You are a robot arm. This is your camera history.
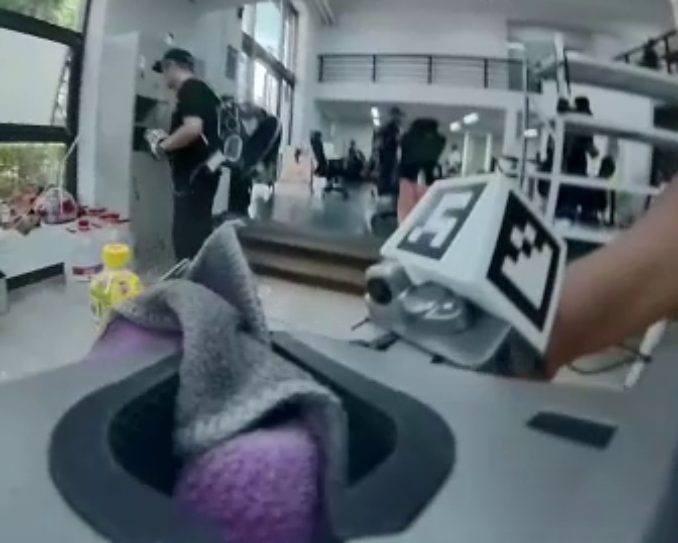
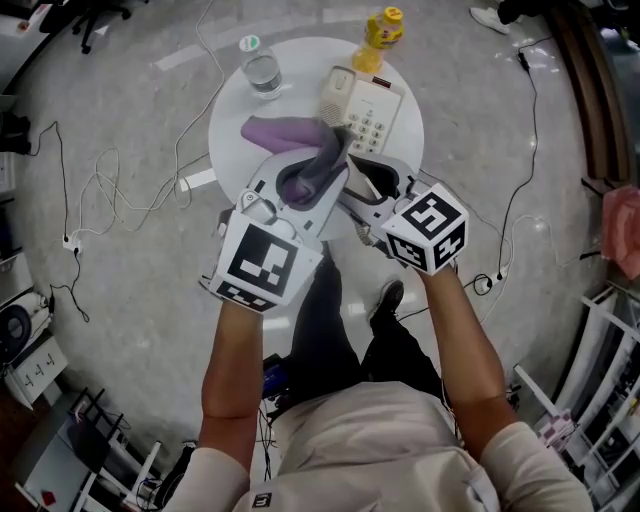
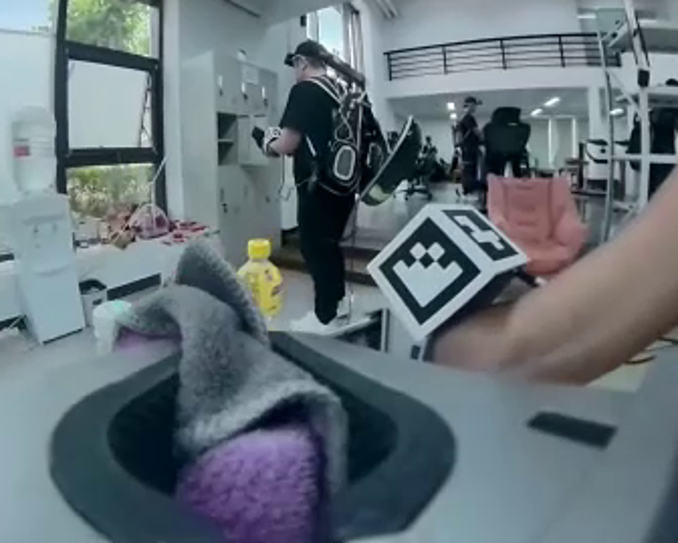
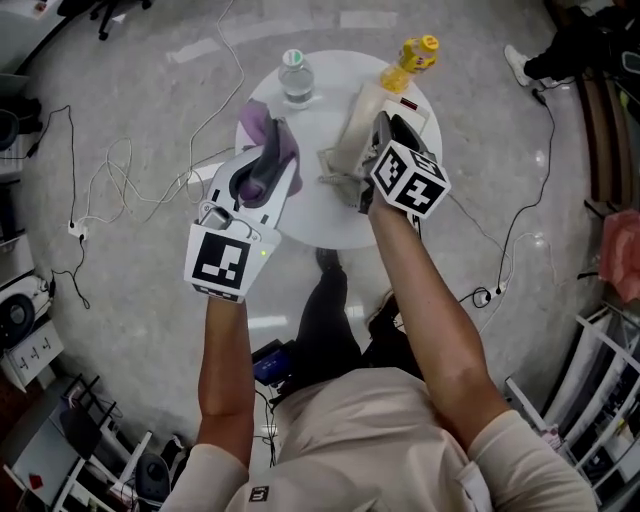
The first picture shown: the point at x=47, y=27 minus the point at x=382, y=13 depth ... -4.85 m
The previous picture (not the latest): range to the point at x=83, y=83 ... 1.43 m
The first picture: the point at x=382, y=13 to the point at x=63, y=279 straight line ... 8.29 m
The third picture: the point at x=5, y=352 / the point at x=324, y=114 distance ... 2.18 m
